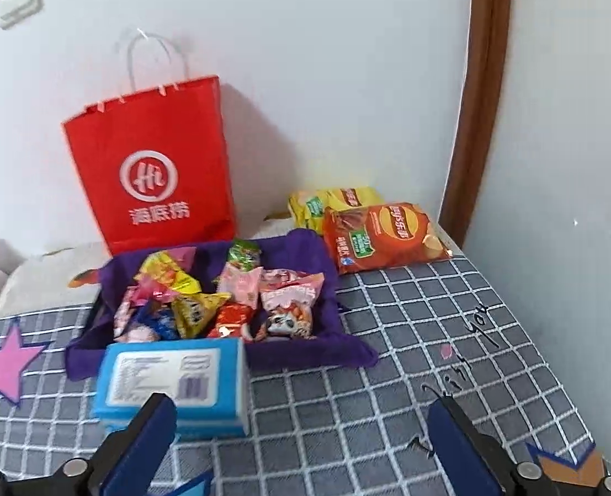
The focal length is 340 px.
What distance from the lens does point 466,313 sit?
0.432m

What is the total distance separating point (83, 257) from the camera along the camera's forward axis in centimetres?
55.7

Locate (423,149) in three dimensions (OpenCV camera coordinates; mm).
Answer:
(237, -207, 648)

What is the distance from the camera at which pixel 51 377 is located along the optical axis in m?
0.337

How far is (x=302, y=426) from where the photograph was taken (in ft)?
1.003

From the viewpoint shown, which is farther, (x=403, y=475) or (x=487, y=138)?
(x=487, y=138)

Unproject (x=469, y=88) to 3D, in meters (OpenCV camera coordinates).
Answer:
(0.314, -0.324, 0.558)

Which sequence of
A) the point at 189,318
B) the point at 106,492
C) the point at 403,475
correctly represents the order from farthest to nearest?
the point at 189,318, the point at 403,475, the point at 106,492

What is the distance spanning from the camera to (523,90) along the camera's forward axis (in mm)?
467

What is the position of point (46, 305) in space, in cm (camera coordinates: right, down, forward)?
(-43.5, 7.7, 44.5)

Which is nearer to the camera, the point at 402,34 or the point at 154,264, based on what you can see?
the point at 154,264

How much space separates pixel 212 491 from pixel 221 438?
56mm

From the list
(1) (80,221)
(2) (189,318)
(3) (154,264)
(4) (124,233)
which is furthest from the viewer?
(1) (80,221)

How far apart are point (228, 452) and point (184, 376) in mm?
87

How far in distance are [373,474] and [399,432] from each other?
0.177 feet

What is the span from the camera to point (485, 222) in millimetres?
651

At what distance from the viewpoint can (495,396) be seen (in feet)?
1.043

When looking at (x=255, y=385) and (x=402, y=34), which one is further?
(x=402, y=34)

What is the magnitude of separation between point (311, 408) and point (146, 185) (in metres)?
0.379

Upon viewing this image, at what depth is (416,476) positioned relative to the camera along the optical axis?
9.92 inches

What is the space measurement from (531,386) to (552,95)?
448 mm

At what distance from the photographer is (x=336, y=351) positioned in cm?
35.9

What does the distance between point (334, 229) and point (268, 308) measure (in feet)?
0.585
